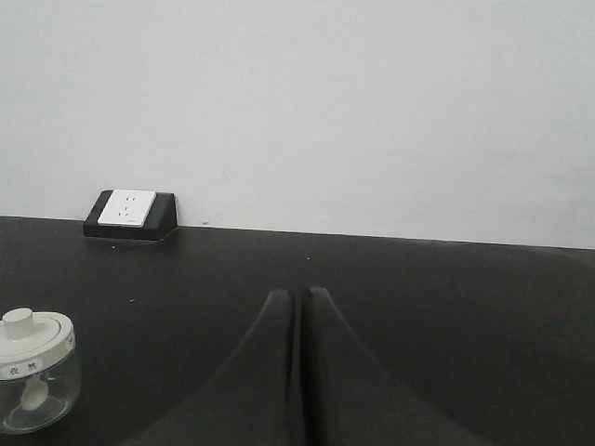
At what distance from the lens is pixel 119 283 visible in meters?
0.683

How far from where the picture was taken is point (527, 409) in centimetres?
44.3

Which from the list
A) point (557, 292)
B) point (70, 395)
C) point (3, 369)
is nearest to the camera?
point (3, 369)

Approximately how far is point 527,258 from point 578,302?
0.150 meters

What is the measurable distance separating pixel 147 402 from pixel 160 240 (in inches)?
17.39

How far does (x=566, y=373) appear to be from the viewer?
0.495 metres

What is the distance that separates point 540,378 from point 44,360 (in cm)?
47.9

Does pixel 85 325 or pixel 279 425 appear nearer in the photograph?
pixel 279 425

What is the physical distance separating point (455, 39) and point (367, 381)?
2.617ft

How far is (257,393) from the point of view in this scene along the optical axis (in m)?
0.073

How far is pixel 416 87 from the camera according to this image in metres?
0.803

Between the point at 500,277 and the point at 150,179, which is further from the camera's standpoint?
the point at 150,179

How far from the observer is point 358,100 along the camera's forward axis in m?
0.821

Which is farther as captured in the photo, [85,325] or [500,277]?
[500,277]

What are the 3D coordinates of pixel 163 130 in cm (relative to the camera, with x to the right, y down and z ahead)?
(-25.8, -14.7, 88.5)

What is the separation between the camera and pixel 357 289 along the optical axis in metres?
0.674

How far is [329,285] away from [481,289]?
22.3cm

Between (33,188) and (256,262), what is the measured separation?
0.531 m

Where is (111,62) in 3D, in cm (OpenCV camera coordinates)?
(-34.5, -26.7, 85.6)

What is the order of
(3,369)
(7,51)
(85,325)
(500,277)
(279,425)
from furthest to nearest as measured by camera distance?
(7,51) → (500,277) → (85,325) → (3,369) → (279,425)

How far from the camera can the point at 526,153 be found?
2.675ft

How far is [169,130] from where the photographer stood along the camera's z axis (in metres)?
0.883

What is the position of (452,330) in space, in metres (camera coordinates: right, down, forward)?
(0.191, 0.153, 0.575)
